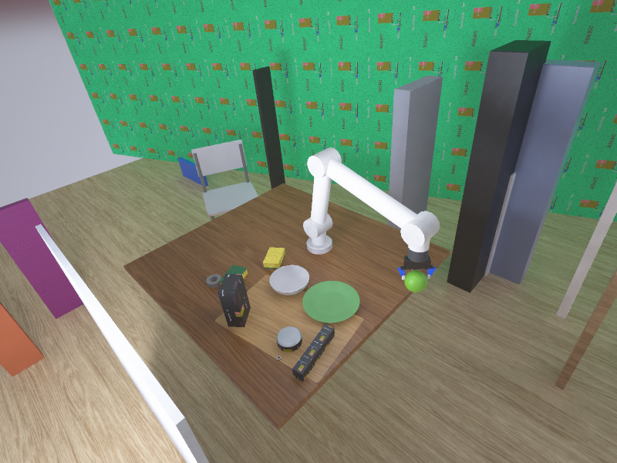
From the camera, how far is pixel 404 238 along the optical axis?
1188 mm

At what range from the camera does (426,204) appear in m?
2.563

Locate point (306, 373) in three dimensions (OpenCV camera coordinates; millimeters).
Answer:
(-6, 435, 1094)

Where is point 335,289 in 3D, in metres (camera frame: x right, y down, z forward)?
(0.104, 0.228, 1.393)

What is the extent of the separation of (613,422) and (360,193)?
5.769 feet

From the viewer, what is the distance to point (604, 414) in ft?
5.817

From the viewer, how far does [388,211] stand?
1.203m

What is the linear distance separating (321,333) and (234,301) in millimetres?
314

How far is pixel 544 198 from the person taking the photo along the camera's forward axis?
2.146 m

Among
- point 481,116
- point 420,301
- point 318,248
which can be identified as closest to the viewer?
point 318,248

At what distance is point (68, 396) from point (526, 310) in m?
2.903

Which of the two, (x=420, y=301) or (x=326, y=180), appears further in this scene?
(x=420, y=301)

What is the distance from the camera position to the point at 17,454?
1.857 meters

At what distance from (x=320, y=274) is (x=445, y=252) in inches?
21.58

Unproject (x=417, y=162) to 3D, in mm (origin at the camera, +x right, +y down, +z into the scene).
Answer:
(685, -434, 2235)

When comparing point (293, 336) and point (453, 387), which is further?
point (453, 387)

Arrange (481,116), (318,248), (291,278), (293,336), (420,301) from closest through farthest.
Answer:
(293,336), (291,278), (318,248), (481,116), (420,301)

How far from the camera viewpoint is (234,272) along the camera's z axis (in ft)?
4.883

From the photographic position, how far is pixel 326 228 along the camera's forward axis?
154.7cm

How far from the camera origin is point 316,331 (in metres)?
1.243

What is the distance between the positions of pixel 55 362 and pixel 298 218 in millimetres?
1897

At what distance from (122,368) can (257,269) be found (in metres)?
1.368
